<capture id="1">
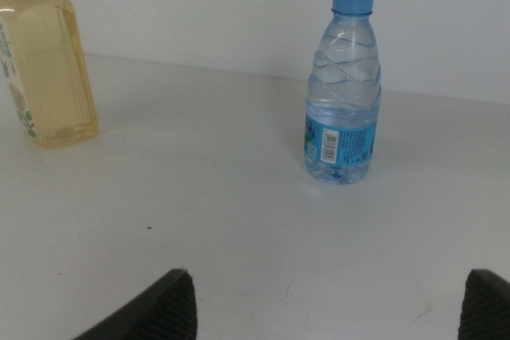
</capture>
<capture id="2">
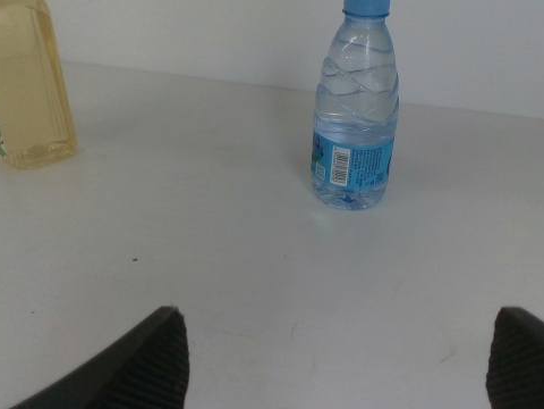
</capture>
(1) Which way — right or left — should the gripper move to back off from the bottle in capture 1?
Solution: Right.
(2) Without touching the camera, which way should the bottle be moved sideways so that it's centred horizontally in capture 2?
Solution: Right.
